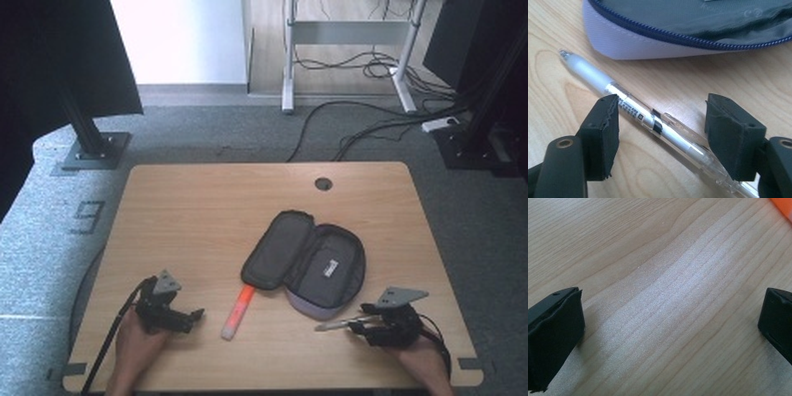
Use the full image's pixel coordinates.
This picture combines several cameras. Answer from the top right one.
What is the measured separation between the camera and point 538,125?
11.1 centimetres

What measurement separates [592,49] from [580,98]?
1.65 inches

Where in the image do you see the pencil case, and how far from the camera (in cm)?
(706, 19), 13.7 cm

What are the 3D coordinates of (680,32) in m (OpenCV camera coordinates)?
(0.013, -0.044, 0.127)

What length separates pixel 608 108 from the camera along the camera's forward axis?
79mm

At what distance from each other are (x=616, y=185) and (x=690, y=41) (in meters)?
0.082

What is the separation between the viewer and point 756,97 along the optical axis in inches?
4.70

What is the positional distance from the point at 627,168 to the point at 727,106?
59mm

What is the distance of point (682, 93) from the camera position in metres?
0.121

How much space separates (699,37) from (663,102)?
0.161 feet

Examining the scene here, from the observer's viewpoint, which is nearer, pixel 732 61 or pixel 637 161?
pixel 637 161

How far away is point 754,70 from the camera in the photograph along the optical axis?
128 millimetres

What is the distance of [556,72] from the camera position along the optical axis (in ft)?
0.427

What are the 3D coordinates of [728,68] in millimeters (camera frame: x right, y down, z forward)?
(45, -20, 129)

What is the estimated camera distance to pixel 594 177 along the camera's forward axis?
0.068 m

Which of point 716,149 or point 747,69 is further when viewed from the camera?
point 747,69

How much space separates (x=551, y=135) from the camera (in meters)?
0.108

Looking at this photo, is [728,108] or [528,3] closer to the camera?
[728,108]
